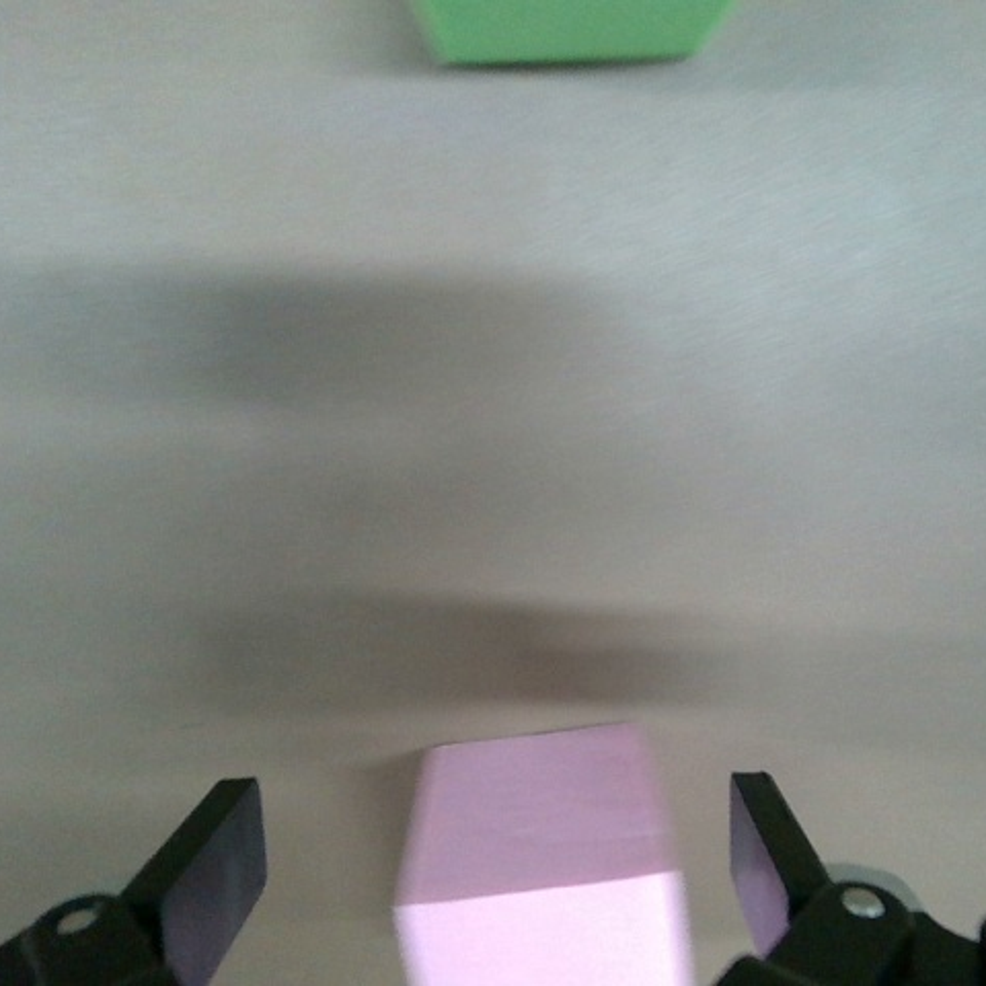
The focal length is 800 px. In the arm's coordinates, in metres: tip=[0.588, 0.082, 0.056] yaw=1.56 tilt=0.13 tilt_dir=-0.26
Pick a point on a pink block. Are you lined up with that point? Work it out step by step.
Pink block: pixel (539, 874)
Going straight down, the gripper lands at: (516, 662)
Offset right in the image ≈ 0.008 m
Offset up in the image ≈ -0.015 m
Image right, in the arm's axes = (cos(yaw), sin(yaw)) = (cos(1.56), sin(1.56)) = (0.011, 1.000)
Image up, in the arm's axes = (-sin(yaw), cos(yaw)) = (-1.000, 0.011)
Move = offset right × image right + offset up × image up = 0.008 × (0.011, 1.000) + (-0.015) × (-1.000, 0.011) = (0.015, 0.008) m
Goal = tip + move = (0.588, 0.082) + (0.015, 0.008) = (0.603, 0.090) m
Distance to move = √(0.015² + 0.008²) = 0.017 m
Lined up (within 0.02 m)? 0.017 < 0.02, so yes
